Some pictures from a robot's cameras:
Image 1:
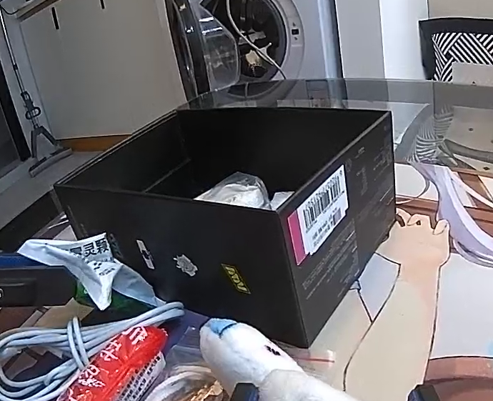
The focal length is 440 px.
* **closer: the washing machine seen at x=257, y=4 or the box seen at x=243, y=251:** The box.
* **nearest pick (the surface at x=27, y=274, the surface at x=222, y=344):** The surface at x=222, y=344.
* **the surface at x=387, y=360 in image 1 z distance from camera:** 7 inches.
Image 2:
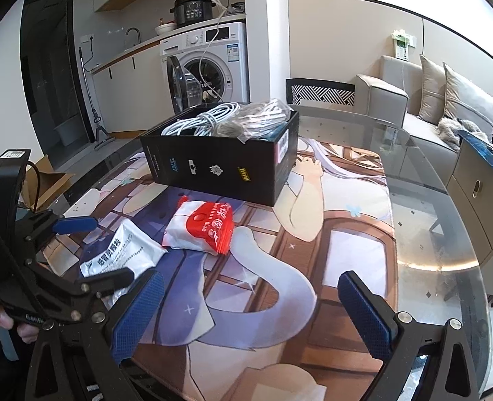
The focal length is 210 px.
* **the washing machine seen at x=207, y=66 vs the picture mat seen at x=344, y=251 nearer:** The picture mat.
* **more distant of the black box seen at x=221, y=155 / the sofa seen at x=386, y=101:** The sofa.
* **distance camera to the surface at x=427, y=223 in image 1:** 10 inches.
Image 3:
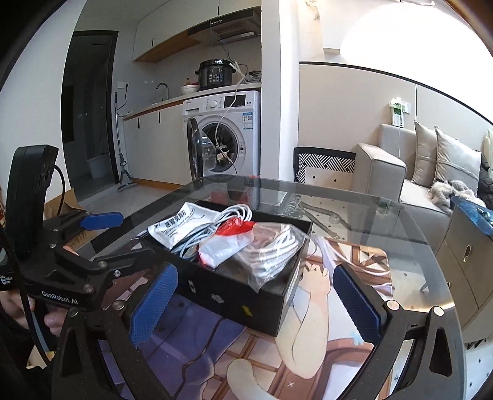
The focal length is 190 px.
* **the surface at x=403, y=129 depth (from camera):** 40 inches.
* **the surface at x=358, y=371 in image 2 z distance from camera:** 4 inches.
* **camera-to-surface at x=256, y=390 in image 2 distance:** 4 inches.
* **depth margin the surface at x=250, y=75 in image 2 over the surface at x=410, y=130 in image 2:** 14 inches.
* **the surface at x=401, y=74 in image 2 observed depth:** 37 inches.
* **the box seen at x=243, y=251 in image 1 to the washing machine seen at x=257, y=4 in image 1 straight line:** 47 inches.
